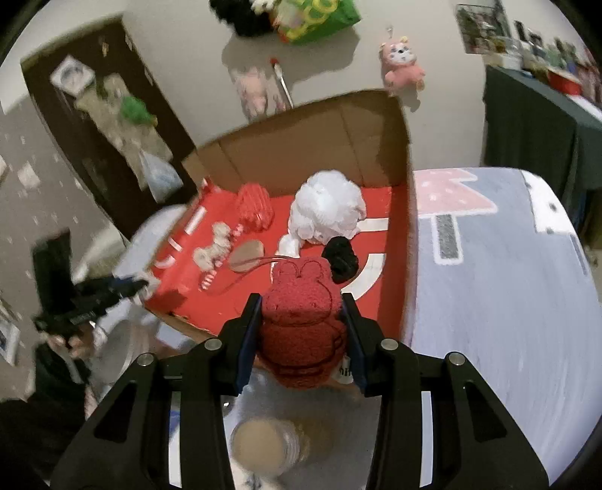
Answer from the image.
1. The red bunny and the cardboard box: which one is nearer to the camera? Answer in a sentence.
Comparing the red bunny and the cardboard box, the smaller distance from the camera belongs to the red bunny.
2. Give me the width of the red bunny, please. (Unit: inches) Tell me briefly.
The estimated width of the red bunny is 1.4 inches.
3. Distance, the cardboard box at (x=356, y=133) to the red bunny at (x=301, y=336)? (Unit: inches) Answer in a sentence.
The red bunny at (x=301, y=336) lies at a distance from the cardboard box at (x=356, y=133) of about 10.0 inches.
